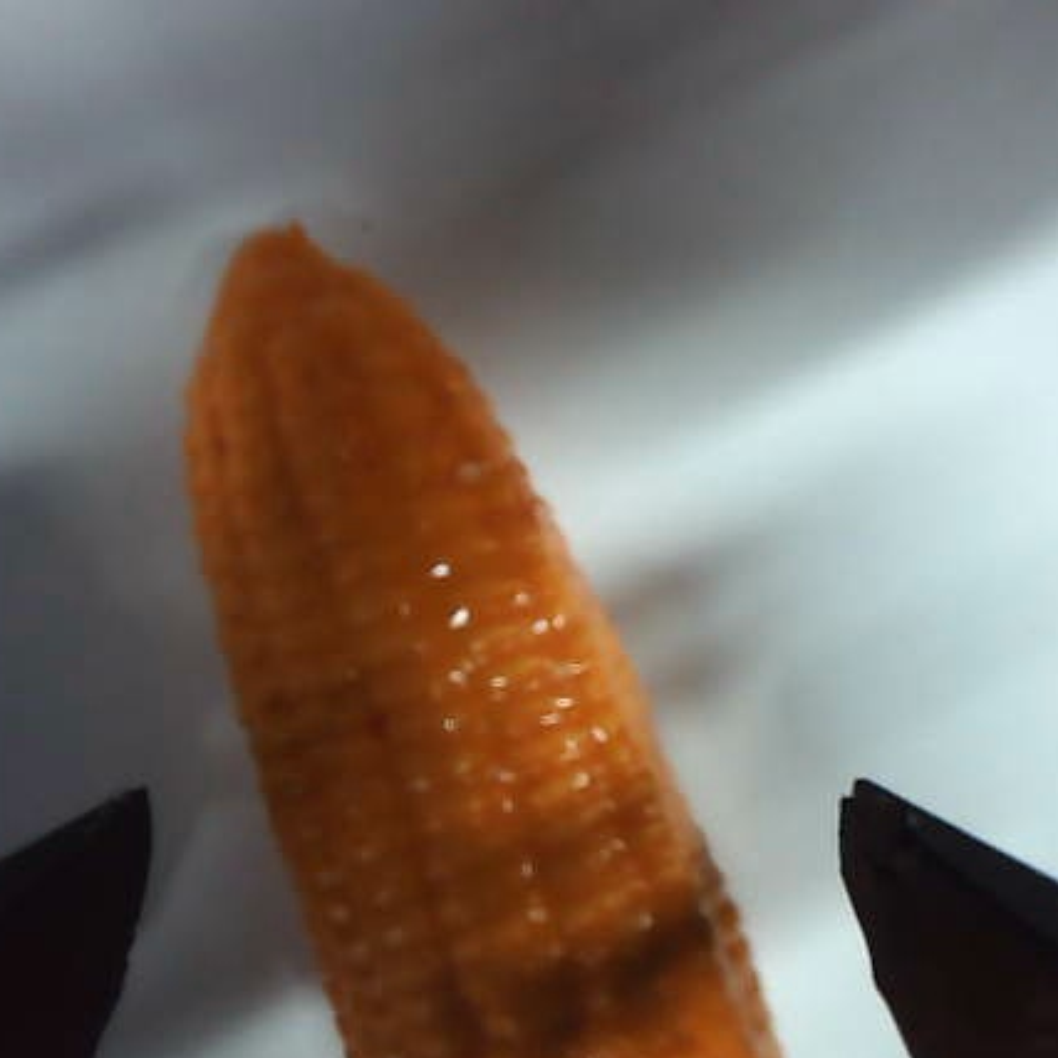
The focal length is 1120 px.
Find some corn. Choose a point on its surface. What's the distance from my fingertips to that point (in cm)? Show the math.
Where the fingertips would meet: at (499, 823), depth ≈ 13.3 cm
Corn: at (469, 821), depth ≈ 12.1 cm
Ahead = object depth - fingertip depth = 12.1 - 13.3 = -1.2 cm
Right of the fingertips ≈ -0.3 cm
Down from the fingertips ≈ -0.3 cm
Straight-line distance = √(ahead² + right² + down²) = √((-1.2)² + (-0.3)² + (-0.3)²) = 1.3 cm
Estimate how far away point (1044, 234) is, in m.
0.178
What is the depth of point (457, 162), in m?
0.163
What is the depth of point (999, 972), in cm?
9.1
